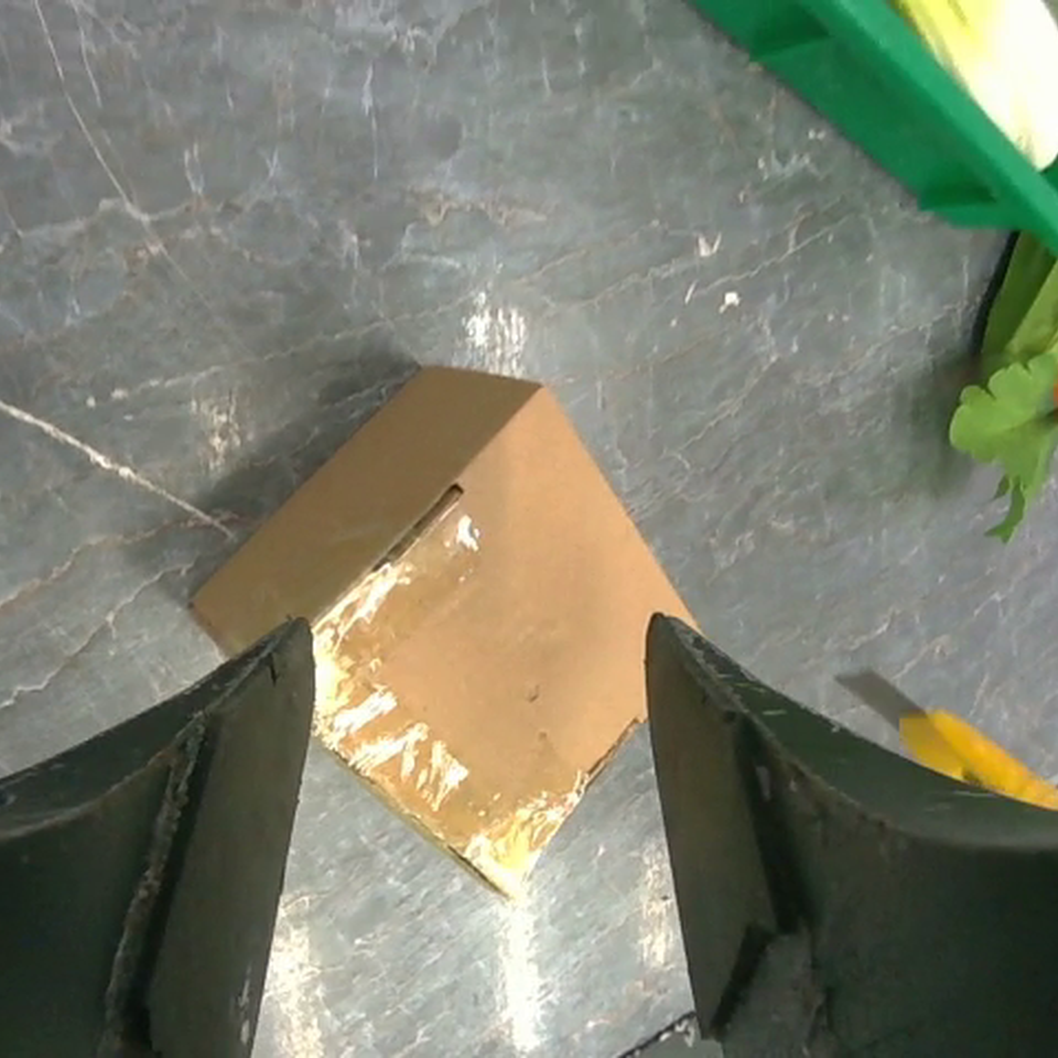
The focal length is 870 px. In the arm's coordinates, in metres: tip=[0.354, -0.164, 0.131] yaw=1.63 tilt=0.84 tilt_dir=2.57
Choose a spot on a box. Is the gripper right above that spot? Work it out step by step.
Box: pixel (479, 585)
Going straight down, the gripper lands at: (262, 529)
Error right in the picture ≈ 0.039 m
Error up in the picture ≈ -0.010 m
Picture right, in the arm's axes = (cos(yaw), sin(yaw)) = (cos(1.63), sin(1.63)) = (-0.059, 0.998)
Picture up, in the arm's axes = (-sin(yaw), cos(yaw)) = (-0.998, -0.059)
Move = error right × picture right + error up × picture up = 0.039 × (-0.059, 0.998) + (-0.010) × (-0.998, -0.059) = (0.008, 0.040) m
New position = tip + move = (0.354, -0.164) + (0.008, 0.040) = (0.362, -0.124) m
Length of the move = √(0.008² + 0.040²) = 0.041 m
Lined up (within 0.02 m)? 0.041 ≥ 0.02, so no
